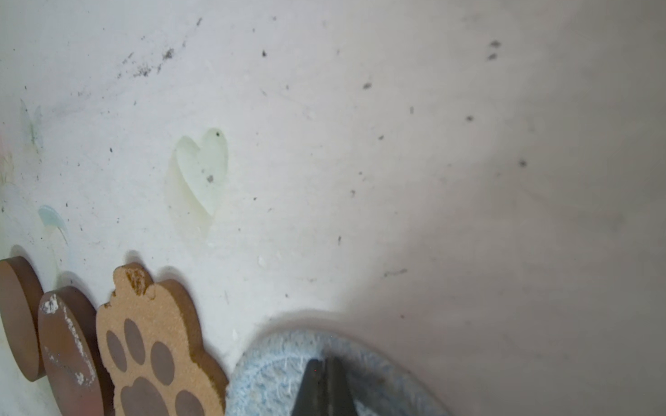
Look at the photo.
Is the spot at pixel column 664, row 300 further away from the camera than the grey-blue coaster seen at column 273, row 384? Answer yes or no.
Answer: No
